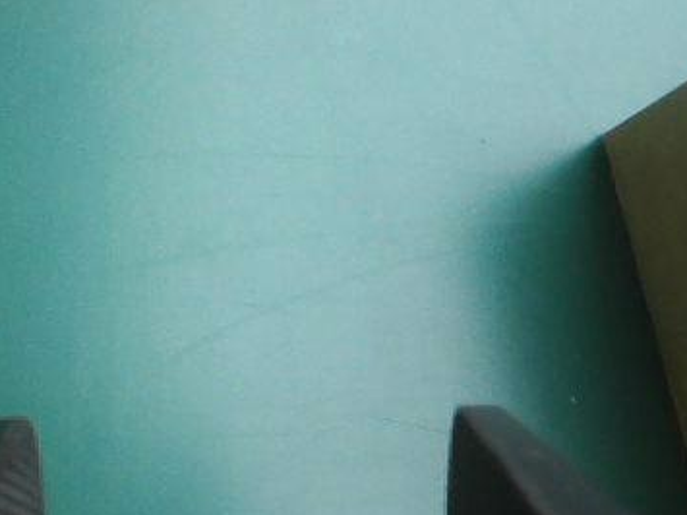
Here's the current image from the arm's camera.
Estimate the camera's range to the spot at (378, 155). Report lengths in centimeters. ~29.5 centimetres
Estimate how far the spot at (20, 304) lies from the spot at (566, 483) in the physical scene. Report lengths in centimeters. ~19.5 centimetres
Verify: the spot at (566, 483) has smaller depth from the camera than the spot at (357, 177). yes
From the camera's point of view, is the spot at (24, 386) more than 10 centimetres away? yes
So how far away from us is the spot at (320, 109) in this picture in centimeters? ~29.3 centimetres
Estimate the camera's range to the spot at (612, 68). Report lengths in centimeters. ~32.1 centimetres
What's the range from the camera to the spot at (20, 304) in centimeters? ~25.9 centimetres
